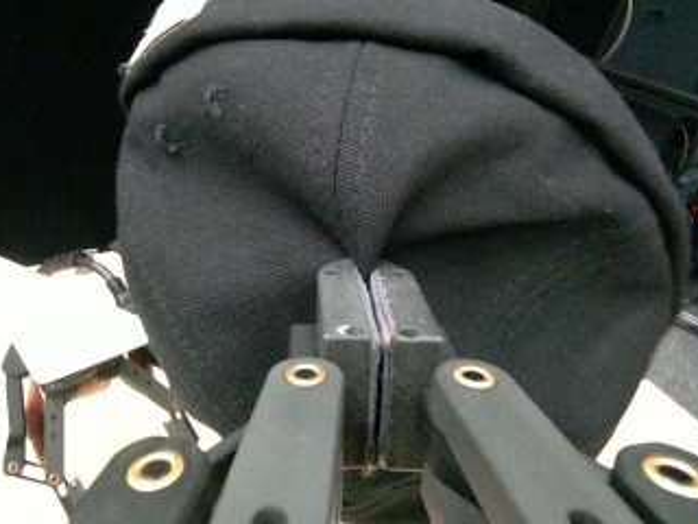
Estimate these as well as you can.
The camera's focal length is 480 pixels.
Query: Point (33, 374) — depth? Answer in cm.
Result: 25.4
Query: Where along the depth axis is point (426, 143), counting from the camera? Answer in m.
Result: 0.100
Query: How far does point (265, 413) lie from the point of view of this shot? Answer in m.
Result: 0.062
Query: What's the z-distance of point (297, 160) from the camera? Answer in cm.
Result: 10.2
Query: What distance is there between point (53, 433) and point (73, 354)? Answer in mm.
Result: 49
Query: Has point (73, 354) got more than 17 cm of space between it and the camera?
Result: yes
